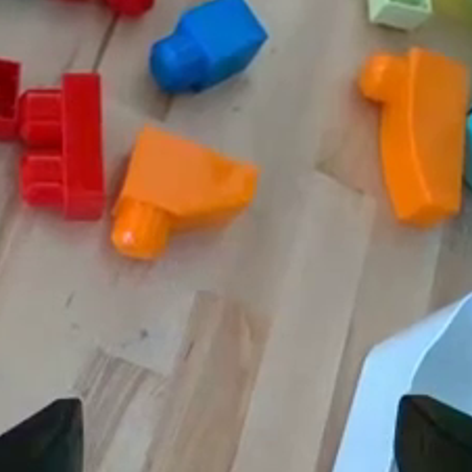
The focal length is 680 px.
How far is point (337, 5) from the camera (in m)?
0.42
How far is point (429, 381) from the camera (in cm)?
36.2
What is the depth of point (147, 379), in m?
0.33
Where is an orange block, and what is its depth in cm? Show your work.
Position in the image: (416, 82)
Edges: (414, 49), (414, 224)
Apparent span = 224 − 49 = 175 px
Physical span ≈ 10.1 cm
Depth = focal length × physical span ÷ apparent span = 680 × 10.1 ÷ 175 = 39.2 cm
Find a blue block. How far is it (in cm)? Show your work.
Position in the image: (203, 55)
Edges: (151, 72), (256, 20)
Apparent span = √((256 − 151)² + (72 − 20)²) = 117 px
Physical span ≈ 6.3 cm
Depth = focal length × physical span ÷ apparent span = 680 × 6.3 ÷ 117 = 36.6 cm
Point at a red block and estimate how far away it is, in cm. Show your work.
Position in the image: (59, 111)
Edges: (58, 91), (64, 216)
Apparent span = √((64 − 58)² + (216 − 91)²) = 125 px
Physical span ≈ 5.9 cm
Depth = focal length × physical span ÷ apparent span = 680 × 5.9 ÷ 125 = 32.1 cm
